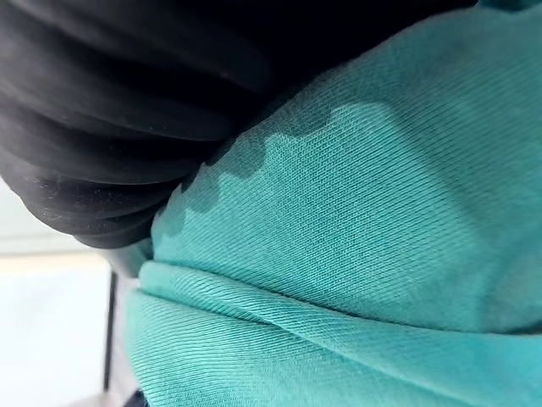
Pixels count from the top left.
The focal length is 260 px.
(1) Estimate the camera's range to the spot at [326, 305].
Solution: 64 millimeters.
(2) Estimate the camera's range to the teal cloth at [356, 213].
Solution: 59 millimeters.
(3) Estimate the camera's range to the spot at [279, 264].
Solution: 65 millimeters.
